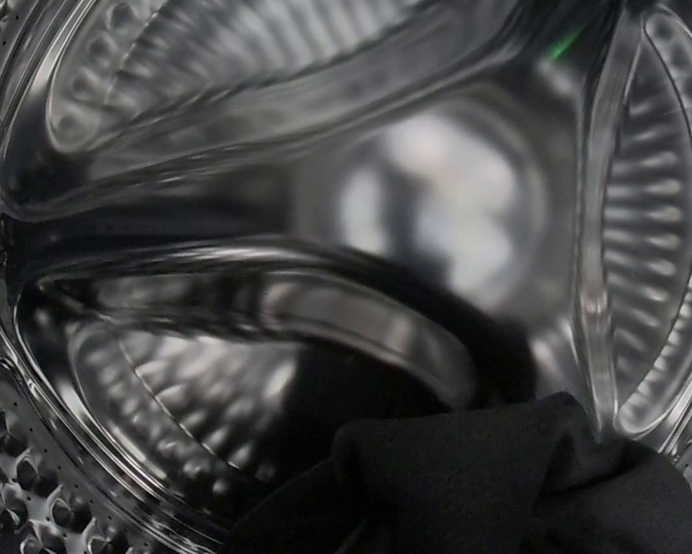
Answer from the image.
1. Estimate depth: the spot at pixel (169, 115).
Options: 13.2 cm | 7.9 cm
13.2 cm
2. Estimate how far from the lens the spot at pixel (364, 106) is.
Options: 11.5 cm | 18.0 cm
11.5 cm
3. What's the range from the camera to the spot at pixel (200, 113)?
Options: 12.8 cm | 22.0 cm | 7.4 cm
12.8 cm
4. What's the depth to the spot at pixel (213, 159)?
Options: 23.6 cm | 44.6 cm | 6.6 cm | 12.5 cm
12.5 cm
5. From the camera, how far is the spot at pixel (256, 151)?
Options: 20.5 cm | 12.2 cm
12.2 cm
6. Say the depth of the spot at pixel (299, 111).
Options: 19.5 cm | 32.1 cm | 11.8 cm | 52.8 cm
11.8 cm
7. i need the depth for the spot at pixel (142, 273)
Options: 25.2 cm | 14.0 cm | 45.1 cm
14.0 cm
8. Q: distance between the spot at pixel (169, 115) and the spot at pixel (299, 111)?
Options: 2.7 cm | 0.6 cm | 5.9 cm | 1.3 cm
5.9 cm
